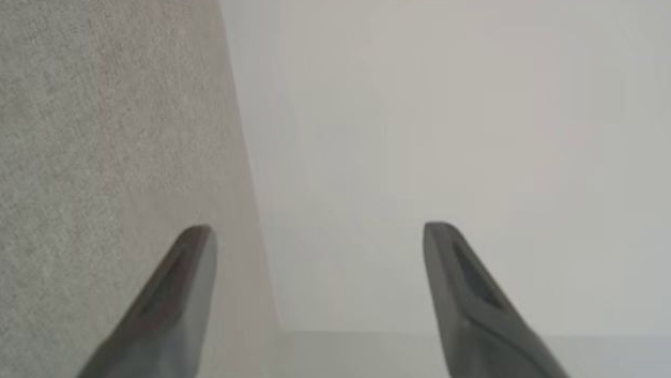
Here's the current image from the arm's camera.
[request] Of point <242, 50> and point <259, 319>, is the latter farther from the camera?
[reply] no
[request] Point <120, 150>: more than 0.15 m from the lens or not?
[reply] yes
[request] Pick the farther one: point <246, 261> or point <30, 104>.
[reply] point <246, 261>
